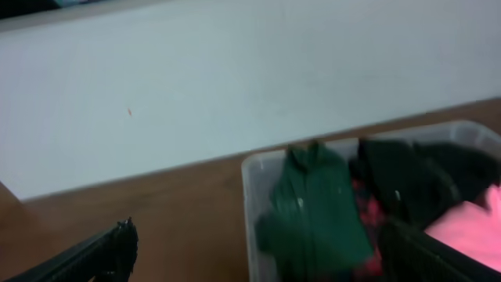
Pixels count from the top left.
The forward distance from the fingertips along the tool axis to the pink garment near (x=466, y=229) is 134mm.
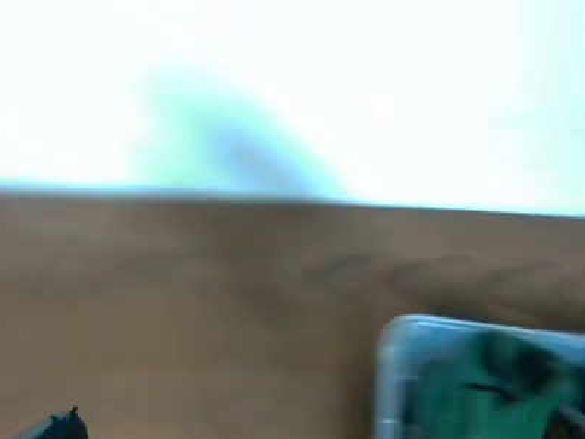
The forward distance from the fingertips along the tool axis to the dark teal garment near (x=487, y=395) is 226mm.
